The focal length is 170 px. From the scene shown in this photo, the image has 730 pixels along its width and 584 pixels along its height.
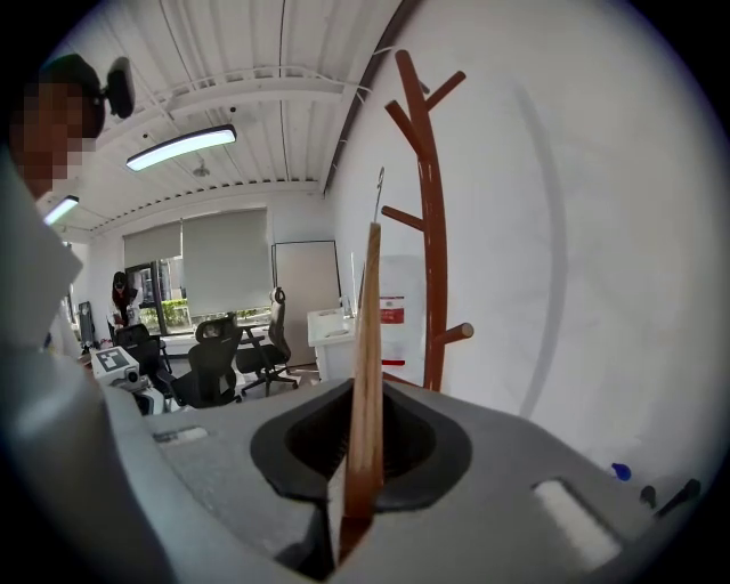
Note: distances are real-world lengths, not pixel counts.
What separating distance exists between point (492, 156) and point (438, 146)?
0.817 feet

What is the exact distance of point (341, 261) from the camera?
239.4 cm

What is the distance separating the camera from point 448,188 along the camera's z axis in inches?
19.72

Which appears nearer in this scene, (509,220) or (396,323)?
(509,220)

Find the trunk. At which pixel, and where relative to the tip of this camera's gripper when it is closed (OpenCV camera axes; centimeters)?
(431,229), offset (10.2, -14.2, 12.1)

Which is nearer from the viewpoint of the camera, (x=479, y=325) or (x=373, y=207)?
(x=479, y=325)

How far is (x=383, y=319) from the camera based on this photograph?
621 millimetres

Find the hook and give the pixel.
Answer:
(380, 189)

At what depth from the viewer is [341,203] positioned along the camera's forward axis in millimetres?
2066

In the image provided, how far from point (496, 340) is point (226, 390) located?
179.7 cm

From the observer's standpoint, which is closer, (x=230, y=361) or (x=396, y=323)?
(x=396, y=323)

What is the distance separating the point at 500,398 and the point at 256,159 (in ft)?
10.883

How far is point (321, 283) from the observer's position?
2.549 metres

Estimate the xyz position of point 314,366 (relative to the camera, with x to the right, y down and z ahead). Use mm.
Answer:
(-706, 1044, 2241)

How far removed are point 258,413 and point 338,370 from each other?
53.45 inches

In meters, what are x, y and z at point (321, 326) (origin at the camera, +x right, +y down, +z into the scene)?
(-0.400, 0.317, 1.527)

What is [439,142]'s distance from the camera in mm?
480

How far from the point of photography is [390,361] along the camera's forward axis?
653 mm

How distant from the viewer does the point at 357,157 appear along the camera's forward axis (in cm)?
133.1
